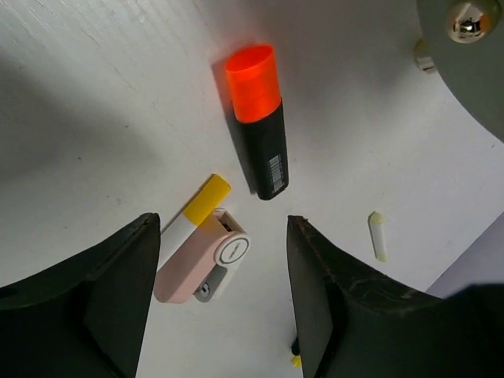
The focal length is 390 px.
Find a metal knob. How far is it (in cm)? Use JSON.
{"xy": [474, 14], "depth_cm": 17.9}
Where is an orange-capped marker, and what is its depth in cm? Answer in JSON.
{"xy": [250, 69], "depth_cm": 18.2}
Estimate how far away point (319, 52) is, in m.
0.225
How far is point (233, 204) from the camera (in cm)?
26.0
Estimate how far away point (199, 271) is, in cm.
23.8
